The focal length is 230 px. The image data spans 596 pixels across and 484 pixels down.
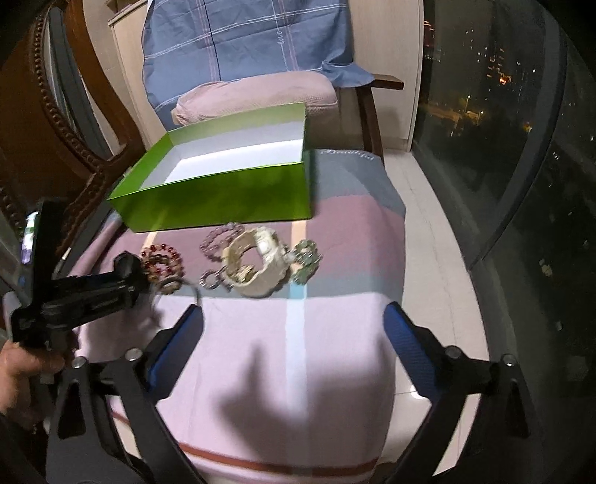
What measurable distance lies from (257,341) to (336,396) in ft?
0.257

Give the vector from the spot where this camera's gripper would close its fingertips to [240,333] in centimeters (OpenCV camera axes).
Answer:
(-4.7, 4.2, 5.3)

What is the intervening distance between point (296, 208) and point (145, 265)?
0.195 m

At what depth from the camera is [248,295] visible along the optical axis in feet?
0.671

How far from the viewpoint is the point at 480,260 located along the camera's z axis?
566 millimetres

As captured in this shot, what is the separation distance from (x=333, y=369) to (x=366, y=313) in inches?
2.11

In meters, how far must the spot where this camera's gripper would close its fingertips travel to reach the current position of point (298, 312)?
0.063

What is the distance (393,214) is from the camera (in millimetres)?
267

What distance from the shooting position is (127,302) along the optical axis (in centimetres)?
16.2

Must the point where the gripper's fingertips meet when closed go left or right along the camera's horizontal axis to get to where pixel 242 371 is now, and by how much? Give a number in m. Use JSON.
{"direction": "left", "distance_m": 0.043}

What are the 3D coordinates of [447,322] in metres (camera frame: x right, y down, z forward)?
(0.451, 0.240, 0.539)

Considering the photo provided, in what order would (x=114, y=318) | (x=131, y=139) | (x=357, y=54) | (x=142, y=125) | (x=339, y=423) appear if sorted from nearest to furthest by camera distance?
(x=339, y=423)
(x=114, y=318)
(x=131, y=139)
(x=357, y=54)
(x=142, y=125)

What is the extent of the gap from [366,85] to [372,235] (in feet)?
2.461

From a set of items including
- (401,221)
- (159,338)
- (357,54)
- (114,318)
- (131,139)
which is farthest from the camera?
(357,54)

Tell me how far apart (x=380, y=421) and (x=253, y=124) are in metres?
0.433

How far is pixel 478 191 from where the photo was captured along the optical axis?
582 millimetres

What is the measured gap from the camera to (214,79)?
0.756 metres

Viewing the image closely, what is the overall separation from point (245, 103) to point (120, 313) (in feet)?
1.315

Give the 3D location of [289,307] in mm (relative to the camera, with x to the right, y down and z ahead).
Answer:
(-5, 57, 193)

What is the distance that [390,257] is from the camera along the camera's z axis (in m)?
0.224

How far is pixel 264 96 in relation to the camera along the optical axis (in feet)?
1.227

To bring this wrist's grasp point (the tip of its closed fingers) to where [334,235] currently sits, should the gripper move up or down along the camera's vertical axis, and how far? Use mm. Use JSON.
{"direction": "up", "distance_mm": 43}

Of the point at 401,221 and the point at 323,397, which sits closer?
the point at 323,397

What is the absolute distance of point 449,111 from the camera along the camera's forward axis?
0.674 m

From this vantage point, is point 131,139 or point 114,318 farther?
point 131,139

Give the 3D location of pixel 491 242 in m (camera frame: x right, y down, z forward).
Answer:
(0.598, 0.001, 0.508)

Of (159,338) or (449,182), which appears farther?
(449,182)
